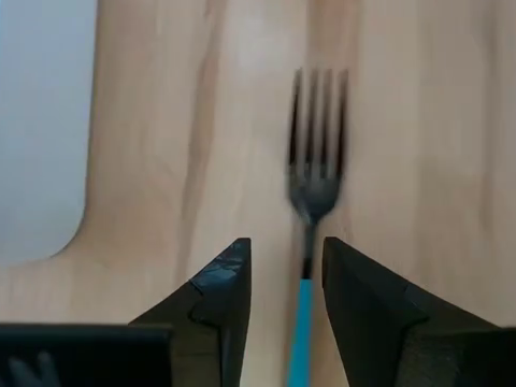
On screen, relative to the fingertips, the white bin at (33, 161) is higher.
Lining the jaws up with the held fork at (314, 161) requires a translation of 1.6 cm to the right and 2.0 cm up.
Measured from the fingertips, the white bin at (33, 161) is 10.2 cm away.
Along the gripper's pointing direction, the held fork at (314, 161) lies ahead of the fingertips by 4.3 cm.
